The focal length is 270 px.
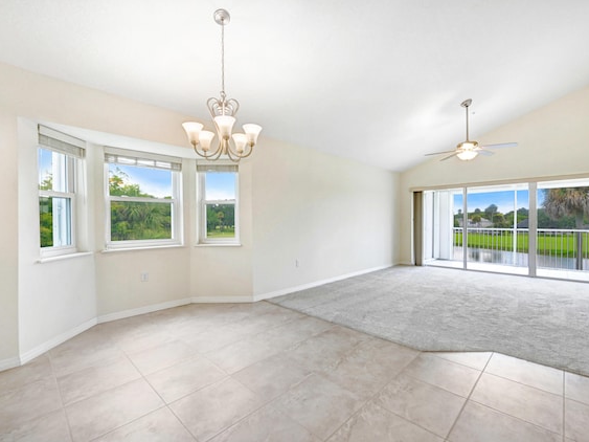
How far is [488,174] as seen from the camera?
5744 mm

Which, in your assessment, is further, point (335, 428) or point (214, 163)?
point (214, 163)

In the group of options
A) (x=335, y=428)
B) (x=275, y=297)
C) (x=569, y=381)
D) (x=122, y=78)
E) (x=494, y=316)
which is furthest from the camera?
(x=275, y=297)

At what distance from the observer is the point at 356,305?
3.78 meters

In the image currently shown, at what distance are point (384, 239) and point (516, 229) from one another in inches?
115

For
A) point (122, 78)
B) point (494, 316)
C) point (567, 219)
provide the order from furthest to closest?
point (567, 219) → point (494, 316) → point (122, 78)

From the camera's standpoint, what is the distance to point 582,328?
9.47 ft

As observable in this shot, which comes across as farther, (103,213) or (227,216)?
(227,216)

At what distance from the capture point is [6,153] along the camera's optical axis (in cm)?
231

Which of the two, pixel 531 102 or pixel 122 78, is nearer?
pixel 122 78

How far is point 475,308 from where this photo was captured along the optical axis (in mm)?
3582

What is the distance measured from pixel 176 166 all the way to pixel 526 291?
5928 mm

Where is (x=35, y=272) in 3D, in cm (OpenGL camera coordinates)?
(-242, -48, -252)

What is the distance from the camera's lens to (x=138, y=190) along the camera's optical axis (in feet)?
12.0

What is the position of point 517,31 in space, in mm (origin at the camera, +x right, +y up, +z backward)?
(2517, 2131, -2947)

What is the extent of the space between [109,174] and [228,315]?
236 centimetres

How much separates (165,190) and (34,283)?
1.80m

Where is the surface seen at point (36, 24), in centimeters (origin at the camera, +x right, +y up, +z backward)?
(-195, 148, -204)

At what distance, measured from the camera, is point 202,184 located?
4.07 m

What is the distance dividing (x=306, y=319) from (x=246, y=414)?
5.35ft

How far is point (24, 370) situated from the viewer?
2.26 metres

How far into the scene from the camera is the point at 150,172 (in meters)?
3.75

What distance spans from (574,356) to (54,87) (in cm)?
533
